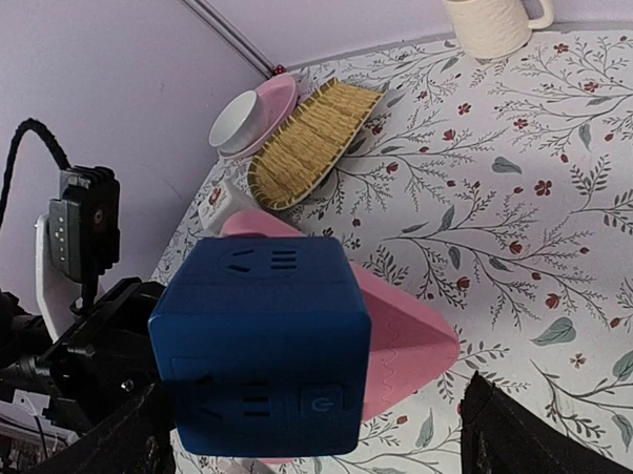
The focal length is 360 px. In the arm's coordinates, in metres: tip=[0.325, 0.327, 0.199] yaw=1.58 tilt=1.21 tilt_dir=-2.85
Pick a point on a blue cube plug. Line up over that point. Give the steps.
Blue cube plug: pixel (258, 343)
Spot straight below the gripper: (316, 408)
Offset right in the picture ~ 0.001 m
Offset up in the picture ~ 0.013 m
Picture right, in the arm's axes = (cos(yaw), sin(yaw)) = (cos(1.58), sin(1.58)) = (-0.009, 1.000)
Picture up, in the arm's axes = (-sin(yaw), cos(yaw)) = (-1.000, -0.009)
Move = offset right * picture right + offset up * picture up = 0.001 * (-0.009, 1.000) + 0.013 * (-1.000, -0.009) = (-0.013, 0.001) m
New position = tip + move = (0.325, 0.327) + (-0.013, 0.001) = (0.312, 0.328) m
Distance to move = sqrt((-0.013)**2 + 0.001**2) = 0.013 m
Already lined up (within 0.02 m)? 0.013 < 0.02, so yes
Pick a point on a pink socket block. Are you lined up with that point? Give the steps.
Pink socket block: pixel (405, 337)
Spot straight below the gripper: (316, 408)
Offset right in the picture ~ 0.003 m
Offset up in the picture ~ 0.039 m
Picture right, in the arm's axes = (cos(yaw), sin(yaw)) = (cos(1.58), sin(1.58)) = (-0.009, 1.000)
Picture up, in the arm's axes = (-sin(yaw), cos(yaw)) = (-1.000, -0.009)
Move = offset right * picture right + offset up * picture up = 0.003 * (-0.009, 1.000) + 0.039 * (-1.000, -0.009) = (-0.039, 0.003) m
New position = tip + move = (0.325, 0.327) + (-0.039, 0.003) = (0.286, 0.330) m
Distance to move = sqrt((-0.039)**2 + 0.003**2) = 0.039 m
Lined up (within 0.02 m)? 0.039 >= 0.02, so no
